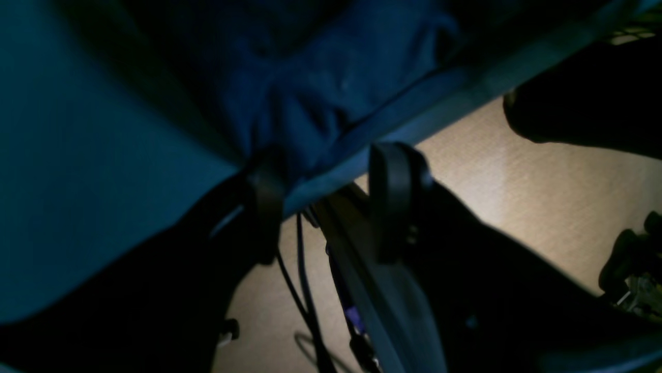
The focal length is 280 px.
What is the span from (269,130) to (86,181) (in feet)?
0.276

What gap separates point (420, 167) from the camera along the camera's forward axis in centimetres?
8.1

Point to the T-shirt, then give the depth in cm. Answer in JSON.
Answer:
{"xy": [320, 77], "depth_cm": 12.0}

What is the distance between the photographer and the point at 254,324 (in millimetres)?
1079

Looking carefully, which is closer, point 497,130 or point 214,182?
point 214,182

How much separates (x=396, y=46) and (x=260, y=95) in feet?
0.206

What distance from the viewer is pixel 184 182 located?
13.2 cm

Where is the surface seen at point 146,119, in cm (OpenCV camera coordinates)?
(-8.2, -3.0, 12.0)

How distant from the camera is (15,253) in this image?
0.416ft

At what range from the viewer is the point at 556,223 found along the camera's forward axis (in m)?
1.174

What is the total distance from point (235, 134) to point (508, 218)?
4.078 ft

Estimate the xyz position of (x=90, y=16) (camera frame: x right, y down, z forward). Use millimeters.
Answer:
(-95, -67, 106)

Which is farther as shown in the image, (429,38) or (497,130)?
(497,130)

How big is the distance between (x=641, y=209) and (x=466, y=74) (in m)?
1.728

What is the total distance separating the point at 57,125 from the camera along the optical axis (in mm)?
115

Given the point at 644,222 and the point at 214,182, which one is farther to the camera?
the point at 644,222

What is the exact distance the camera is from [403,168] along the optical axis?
79mm

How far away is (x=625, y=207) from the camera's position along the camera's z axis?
1219mm
